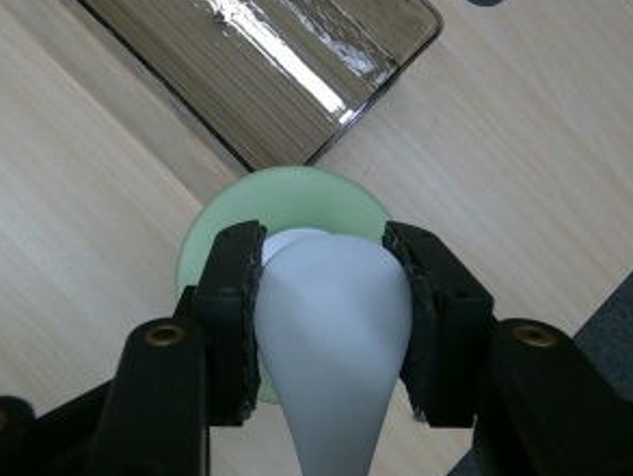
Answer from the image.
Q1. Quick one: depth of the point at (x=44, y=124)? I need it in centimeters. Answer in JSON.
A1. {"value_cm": 33.2}

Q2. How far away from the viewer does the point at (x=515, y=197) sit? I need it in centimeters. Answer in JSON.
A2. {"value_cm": 37.6}

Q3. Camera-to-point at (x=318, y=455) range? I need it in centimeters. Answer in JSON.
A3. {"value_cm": 8.5}

